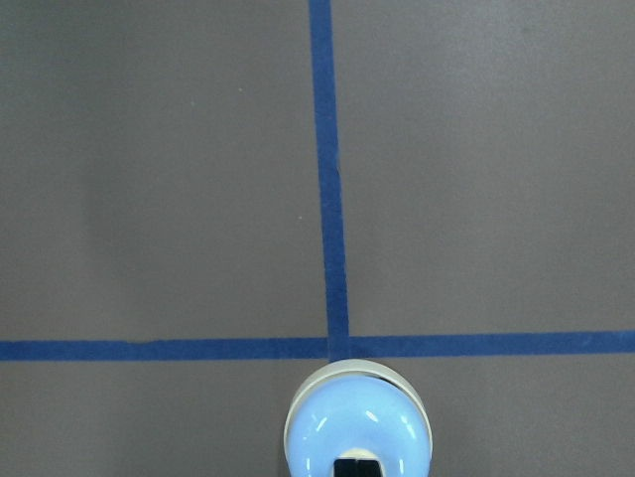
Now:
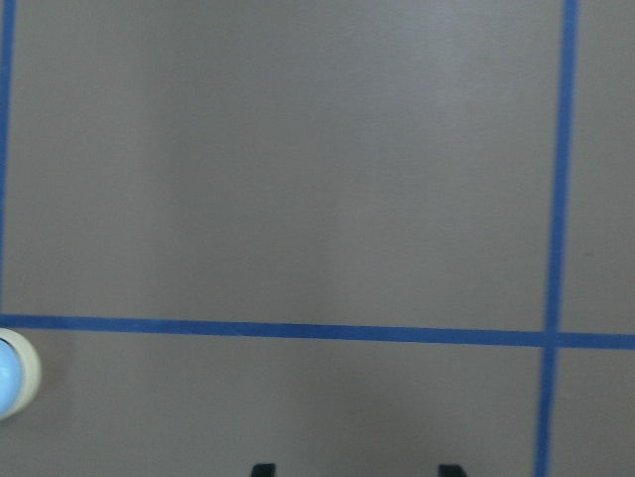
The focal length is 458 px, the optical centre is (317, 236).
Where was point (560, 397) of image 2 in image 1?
out of view
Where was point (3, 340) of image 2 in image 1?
[380, 379]
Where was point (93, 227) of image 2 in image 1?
[497, 188]
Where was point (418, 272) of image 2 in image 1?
out of view
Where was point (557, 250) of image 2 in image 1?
out of view
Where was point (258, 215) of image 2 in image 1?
out of view
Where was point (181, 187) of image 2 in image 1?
out of view
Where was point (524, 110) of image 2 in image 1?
out of view
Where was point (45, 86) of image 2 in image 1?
out of view
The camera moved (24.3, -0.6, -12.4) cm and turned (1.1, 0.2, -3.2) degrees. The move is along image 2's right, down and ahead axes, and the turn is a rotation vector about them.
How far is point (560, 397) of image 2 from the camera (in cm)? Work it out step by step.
Same point in image 1: out of view, so can't triangulate
Depth by eye ≈ 30.5 cm
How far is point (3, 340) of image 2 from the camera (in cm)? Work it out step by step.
Same point in image 1: (380, 379)
Lens distortion: small
Without the rotation = (380, 379) rotated by (-1.1, -0.2, 3.2) degrees = (370, 392)
Disparity in x = 370 - 3 = 367 px
Pixels from centre = 370 - 317 = 53 px
Depth = (focal length · move right - pixels from centre · move ahead) / disparity = (458 · 24.3 - 53 · (-12.4)) / 367 = (11129.4 - (-657.2)) / 367 = 11786.6 / 367 = 32.1 cm
